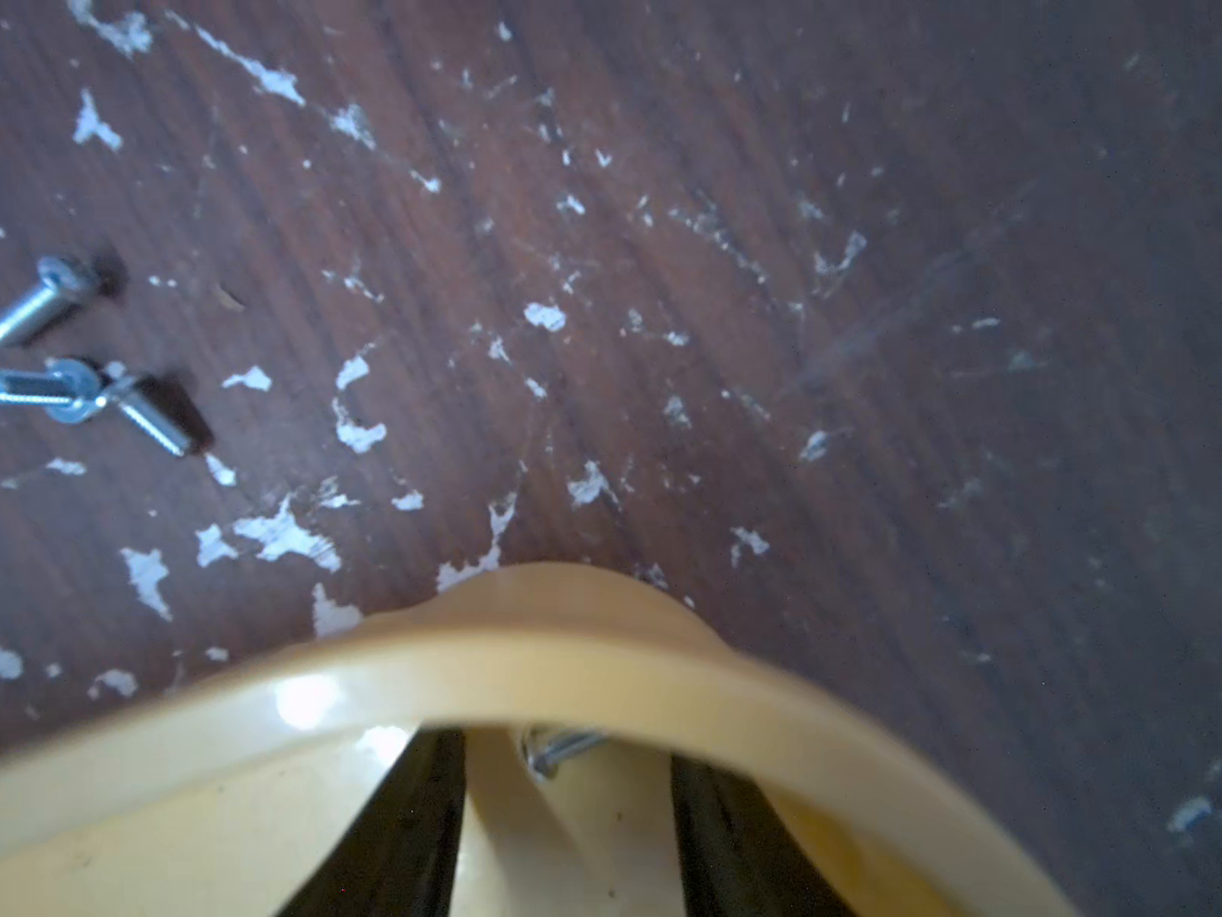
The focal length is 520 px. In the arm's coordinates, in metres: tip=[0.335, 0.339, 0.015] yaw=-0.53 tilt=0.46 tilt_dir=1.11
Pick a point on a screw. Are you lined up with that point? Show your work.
Screw: at (67, 281)
Going straight down, the gripper lands at: (561, 738)
Error right in the picture ≈ -0.094 m
Error up in the picture ≈ 0.078 m
Picture right, in the arm's axes = (cos(yaw), sin(yaw)) = (cos(-0.53), sin(-0.53)) = (0.863, -0.506)
Picture up, in the arm's axes = (-sin(yaw), cos(yaw)) = (0.506, 0.863)
Move = error right × picture right + error up × picture up = -0.094 × (0.863, -0.506) + 0.078 × (0.506, 0.863) = (-0.042, 0.115) m
Goal = tip + move = (0.335, 0.339) + (-0.042, 0.115) = (0.293, 0.454) m
Length of the move = √((-0.042)² + 0.115²) = 0.122 m
Lined up (within 0.02 m)? 0.122 ≥ 0.02, so no
